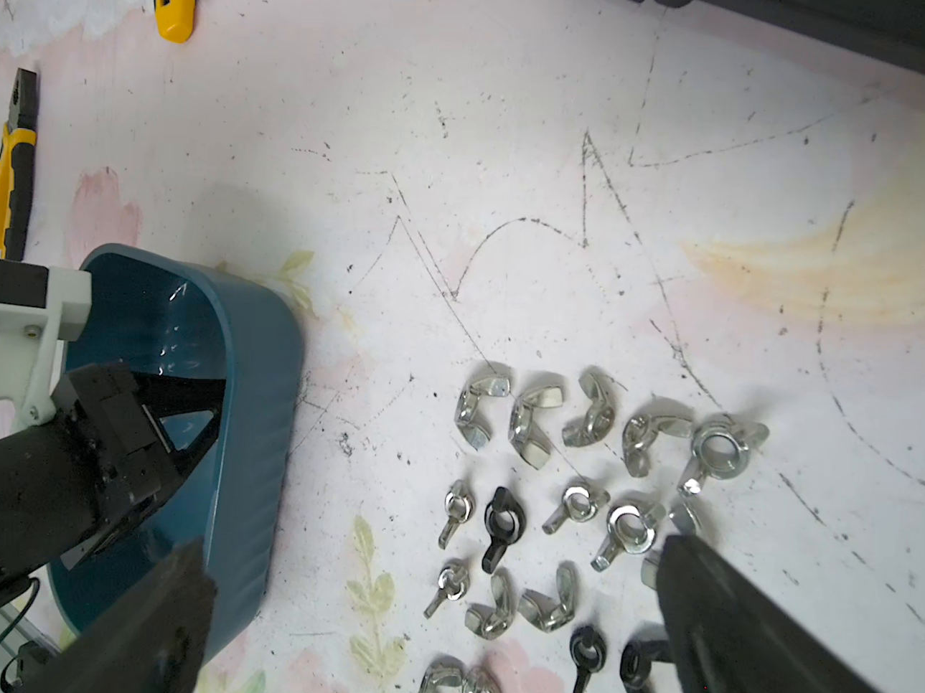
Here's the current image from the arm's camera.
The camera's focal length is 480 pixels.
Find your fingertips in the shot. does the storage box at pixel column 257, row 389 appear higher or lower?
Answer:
higher
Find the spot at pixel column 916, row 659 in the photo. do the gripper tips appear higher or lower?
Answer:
higher
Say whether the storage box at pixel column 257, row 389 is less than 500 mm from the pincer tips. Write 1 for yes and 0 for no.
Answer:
1
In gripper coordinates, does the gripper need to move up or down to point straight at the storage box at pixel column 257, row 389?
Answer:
down
